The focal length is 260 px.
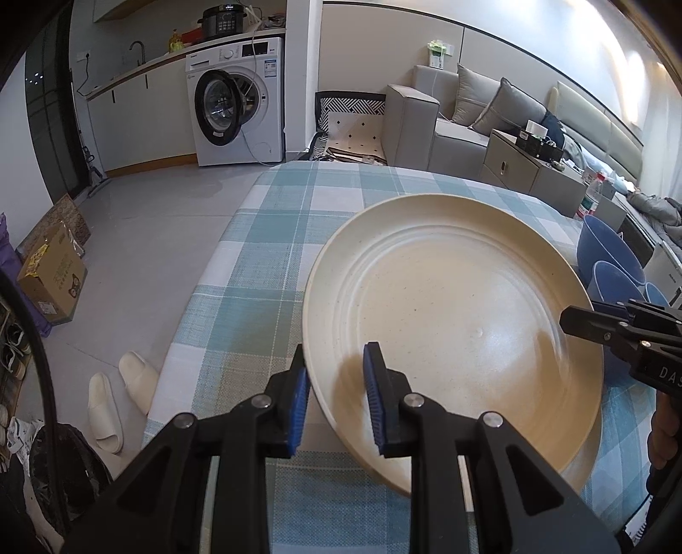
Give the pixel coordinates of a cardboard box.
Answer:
[51, 272]

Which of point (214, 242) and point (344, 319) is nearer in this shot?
point (344, 319)

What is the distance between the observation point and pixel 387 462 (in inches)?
3.21

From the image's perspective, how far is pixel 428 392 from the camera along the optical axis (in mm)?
124

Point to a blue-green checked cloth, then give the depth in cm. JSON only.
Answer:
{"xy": [273, 264], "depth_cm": 27.8}

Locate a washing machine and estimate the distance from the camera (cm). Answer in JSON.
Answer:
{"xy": [239, 102], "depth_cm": 100.6}

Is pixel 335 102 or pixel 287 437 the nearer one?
pixel 287 437

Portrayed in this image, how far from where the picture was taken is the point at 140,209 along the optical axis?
46.79 inches

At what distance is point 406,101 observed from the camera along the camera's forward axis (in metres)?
1.017

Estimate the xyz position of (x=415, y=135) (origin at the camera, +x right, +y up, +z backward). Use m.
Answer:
(0.389, 0.754, -1.149)

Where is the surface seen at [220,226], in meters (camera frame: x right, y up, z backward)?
(-0.537, 0.255, -1.076)

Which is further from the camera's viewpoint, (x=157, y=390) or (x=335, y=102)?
(x=335, y=102)

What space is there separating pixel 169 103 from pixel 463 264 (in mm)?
2032

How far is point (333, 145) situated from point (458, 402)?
1.995 meters

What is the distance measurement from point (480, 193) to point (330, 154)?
1418 millimetres

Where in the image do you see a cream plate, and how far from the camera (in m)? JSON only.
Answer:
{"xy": [451, 307], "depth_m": 0.152}

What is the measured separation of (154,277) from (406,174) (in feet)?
3.147

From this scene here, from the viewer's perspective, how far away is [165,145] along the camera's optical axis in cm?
144.4

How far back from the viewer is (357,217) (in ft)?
0.506

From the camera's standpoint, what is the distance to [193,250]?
3.156 ft

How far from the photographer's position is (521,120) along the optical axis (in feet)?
3.609
